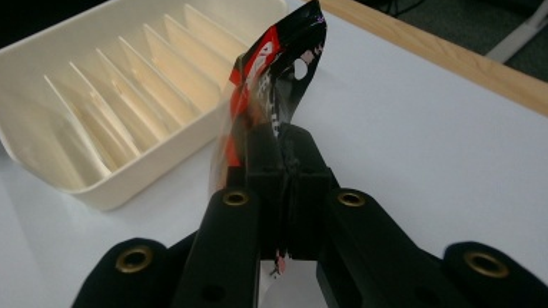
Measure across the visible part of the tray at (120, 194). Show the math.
True size ≈ 16.4 cm
Edges: (111, 0), (182, 159)
Size in pixels = √((182 - 111)² + (159 - 0)²) = 174 px
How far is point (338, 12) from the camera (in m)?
0.447
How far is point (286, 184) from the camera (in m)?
0.082
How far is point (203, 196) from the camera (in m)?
0.262
